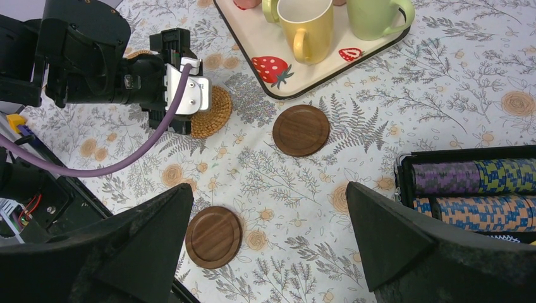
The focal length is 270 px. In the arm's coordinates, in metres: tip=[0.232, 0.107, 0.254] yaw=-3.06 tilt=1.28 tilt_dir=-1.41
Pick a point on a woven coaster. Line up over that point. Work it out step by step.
Woven coaster: at (209, 121)
Where the gripper would land: (319, 236)
Gap right in the image ≈ -0.177 m
Gap up in the image ≈ 0.199 m
Image right, in the arm's axes = (cos(yaw), sin(yaw)) = (cos(-3.06), sin(-3.06)) = (-0.997, -0.082)
Image up, in the arm's axes = (-sin(yaw), cos(yaw)) = (0.082, -0.997)
Move = gap right · image right + gap up · image up = -0.177 · (-0.997, -0.082) + 0.199 · (0.082, -0.997) = (0.193, -0.184) m
New position = tip + move = (0.232, 0.107) + (0.193, -0.184) = (0.425, -0.077) m
Length of the move = √(0.193² + (-0.184)²) = 0.267 m
Already lined up (within 0.02 m)? 0.267 ≥ 0.02, so no
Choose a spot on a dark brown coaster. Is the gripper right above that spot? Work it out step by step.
Dark brown coaster: at (300, 132)
Where the gripper would land: (319, 236)
Gap right in the image ≈ -0.018 m
Gap up in the image ≈ 0.157 m
Image right, in the arm's axes = (cos(yaw), sin(yaw)) = (cos(-3.06), sin(-3.06)) = (-0.997, -0.082)
Image up, in the arm's axes = (-sin(yaw), cos(yaw)) = (0.082, -0.997)
Move = gap right · image right + gap up · image up = -0.018 · (-0.997, -0.082) + 0.157 · (0.082, -0.997) = (0.031, -0.155) m
New position = tip + move = (0.232, 0.107) + (0.031, -0.155) = (0.263, -0.048) m
Length of the move = √(0.031² + (-0.155)²) = 0.158 m
Lined up (within 0.02 m)? 0.158 ≥ 0.02, so no
